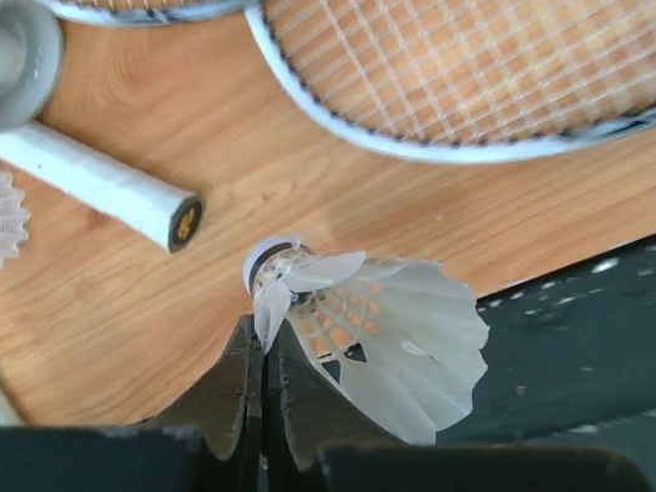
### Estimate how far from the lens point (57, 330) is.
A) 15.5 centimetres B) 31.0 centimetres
B) 31.0 centimetres

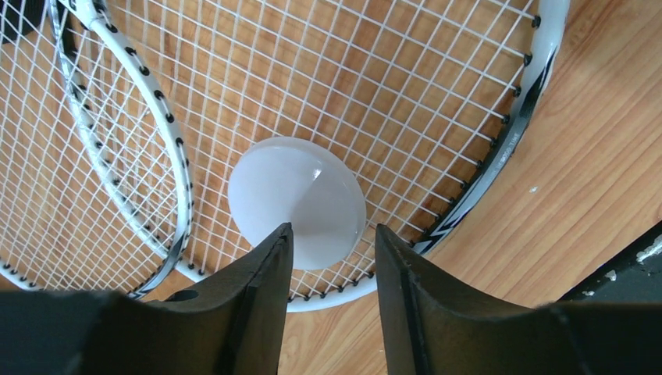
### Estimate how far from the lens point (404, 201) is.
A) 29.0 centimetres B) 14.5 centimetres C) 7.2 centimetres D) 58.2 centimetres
B) 14.5 centimetres

